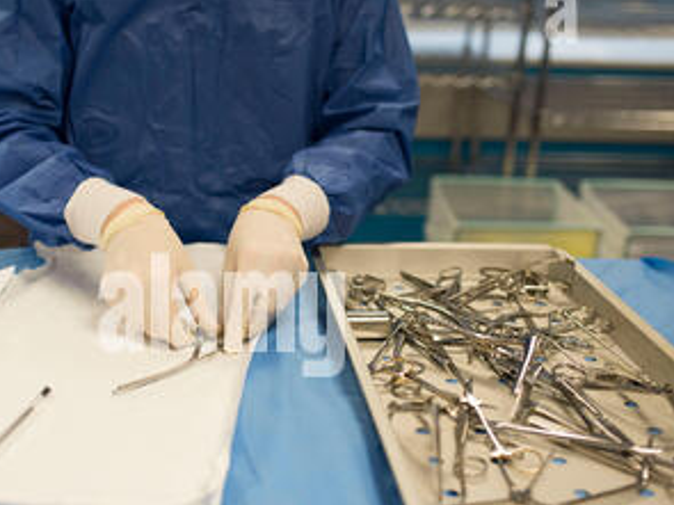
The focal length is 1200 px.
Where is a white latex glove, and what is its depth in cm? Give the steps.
Location: (259, 273)
Endpoints: (238, 348), (275, 215)
Size in the image = sqrt((275 - 238)**2 + (348 - 215)**2) = 138 px
True size ~ 16.7 cm
Depth = focal length * true size / size in the image = 1200 * 16.7 / 138 = 145.2 cm
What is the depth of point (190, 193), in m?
1.673
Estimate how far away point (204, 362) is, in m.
1.351
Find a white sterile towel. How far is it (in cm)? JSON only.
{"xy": [67, 423], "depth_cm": 122.5}
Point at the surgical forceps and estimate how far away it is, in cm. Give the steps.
Location: (174, 369)
Endpoints: (113, 394), (218, 346)
Size in the image = sqrt((218 - 113)**2 + (394 - 346)**2) = 115 px
True size ~ 13.1 cm
Depth = focal length * true size / size in the image = 1200 * 13.1 / 115 = 136.7 cm
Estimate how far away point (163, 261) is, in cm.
144.1
